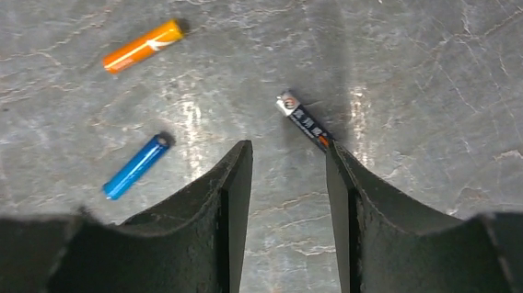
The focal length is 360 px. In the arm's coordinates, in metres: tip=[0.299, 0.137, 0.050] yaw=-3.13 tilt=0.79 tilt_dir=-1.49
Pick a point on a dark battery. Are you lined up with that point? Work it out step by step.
Dark battery: at (287, 104)
Going straight down, the gripper lands at: (292, 132)
Offset right in the picture ≈ -0.002 m
Offset up in the picture ≈ 0.016 m
Picture right, in the arm's axes = (cos(yaw), sin(yaw)) = (cos(-3.13), sin(-3.13)) = (-1.000, -0.012)
Picture up, in the arm's axes = (-sin(yaw), cos(yaw)) = (0.012, -1.000)
Move = offset right × picture right + offset up × picture up = -0.002 × (-1.000, -0.012) + 0.016 × (0.012, -1.000) = (0.002, -0.016) m
Target = tip + move = (0.299, 0.137) + (0.002, -0.016) = (0.301, 0.121) m
Distance to move = √(0.002² + (-0.016)²) = 0.016 m
Lined up (within 0.02 m)? 0.016 < 0.02, so yes
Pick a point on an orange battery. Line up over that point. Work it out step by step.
Orange battery: at (144, 47)
Going straight down, the gripper lands at: (292, 132)
Offset right in the picture ≈ -0.073 m
Offset up in the picture ≈ 0.045 m
Picture right, in the arm's axes = (cos(yaw), sin(yaw)) = (cos(-3.13), sin(-3.13)) = (-1.000, -0.012)
Picture up, in the arm's axes = (-sin(yaw), cos(yaw)) = (0.012, -1.000)
Move = offset right × picture right + offset up × picture up = -0.073 × (-1.000, -0.012) + 0.045 × (0.012, -1.000) = (0.074, -0.044) m
Target = tip + move = (0.299, 0.137) + (0.074, -0.044) = (0.373, 0.093) m
Distance to move = √(0.074² + (-0.044)²) = 0.086 m
Already lined up (within 0.02 m)? 0.086 ≥ 0.02, so no
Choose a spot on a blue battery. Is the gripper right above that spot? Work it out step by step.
Blue battery: at (158, 145)
Going straight down, the gripper lands at: (292, 132)
Offset right in the picture ≈ -0.069 m
Offset up in the picture ≈ -0.005 m
Picture right, in the arm's axes = (cos(yaw), sin(yaw)) = (cos(-3.13), sin(-3.13)) = (-1.000, -0.012)
Picture up, in the arm's axes = (-sin(yaw), cos(yaw)) = (0.012, -1.000)
Move = offset right × picture right + offset up × picture up = -0.069 × (-1.000, -0.012) + (-0.005) × (0.012, -1.000) = (0.069, 0.006) m
Target = tip + move = (0.299, 0.137) + (0.069, 0.006) = (0.368, 0.143) m
Distance to move = √(0.069² + 0.006²) = 0.069 m
Lined up (within 0.02 m)? 0.069 ≥ 0.02, so no
